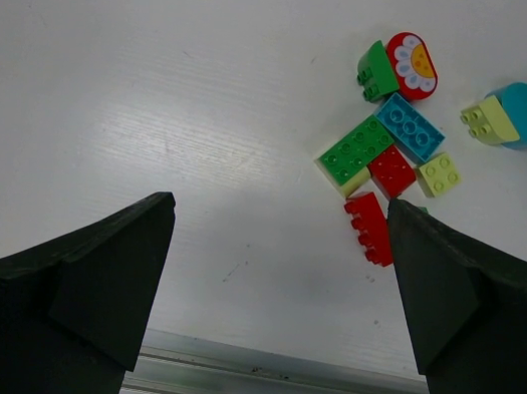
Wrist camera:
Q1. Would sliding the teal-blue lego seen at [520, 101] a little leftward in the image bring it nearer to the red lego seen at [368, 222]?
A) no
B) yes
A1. B

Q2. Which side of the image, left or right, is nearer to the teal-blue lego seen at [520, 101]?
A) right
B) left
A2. A

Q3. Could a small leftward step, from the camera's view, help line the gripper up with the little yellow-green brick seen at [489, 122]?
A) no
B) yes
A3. A

